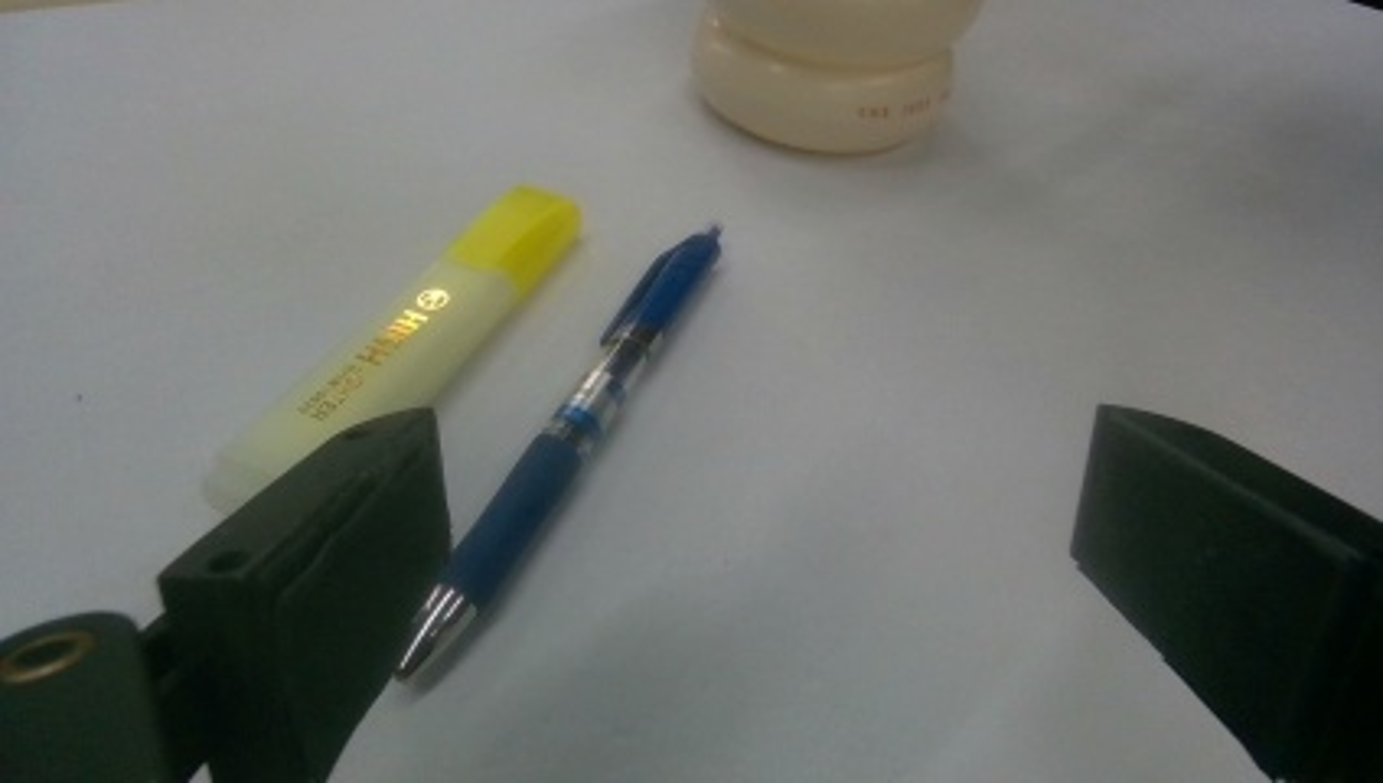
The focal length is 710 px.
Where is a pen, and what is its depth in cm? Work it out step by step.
Location: (500, 533)
Opposite edges: (535, 437), (578, 467)
Size in pixels = √((578 - 535)² + (467 - 437)²) = 52 px
True size ≈ 1.1 cm
Depth = focal length × true size / size in pixels = 710 × 1.1 / 52 = 15.0 cm
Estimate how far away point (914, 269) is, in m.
0.222
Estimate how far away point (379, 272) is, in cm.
20.1
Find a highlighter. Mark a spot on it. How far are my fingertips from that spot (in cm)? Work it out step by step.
Where the fingertips would meet: pixel (752, 438), depth ≈ 11.4 cm
Highlighter: pixel (383, 376), depth ≈ 15.7 cm
Ahead = object depth - fingertip depth = 15.7 - 11.4 = 4.3 cm
Right of the fingertips ≈ -7.8 cm
Down from the fingertips ≈ -1.1 cm
Distance = √(ahead² + right² + down²) = √(4.3² + (-7.8)² + (-1.1)²) = 9.0 cm
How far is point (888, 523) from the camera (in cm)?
15.9
